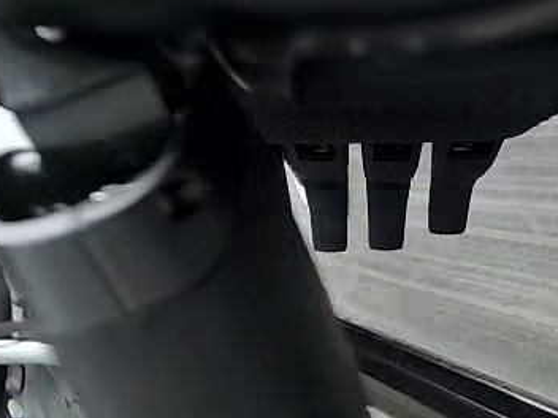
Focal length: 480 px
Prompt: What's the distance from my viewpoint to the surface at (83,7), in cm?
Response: I'd say 5.0 centimeters.

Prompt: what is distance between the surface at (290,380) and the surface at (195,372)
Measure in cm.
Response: Looks like 1.3 centimeters.

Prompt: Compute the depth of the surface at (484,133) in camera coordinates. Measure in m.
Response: The camera is 0.071 meters from the surface at (484,133).

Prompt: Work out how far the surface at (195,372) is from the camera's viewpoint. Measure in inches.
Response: 2.2 inches.

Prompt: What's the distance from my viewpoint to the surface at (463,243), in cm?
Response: Roughly 73.0 centimeters from the viewpoint.

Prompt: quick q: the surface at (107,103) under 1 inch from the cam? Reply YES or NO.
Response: NO

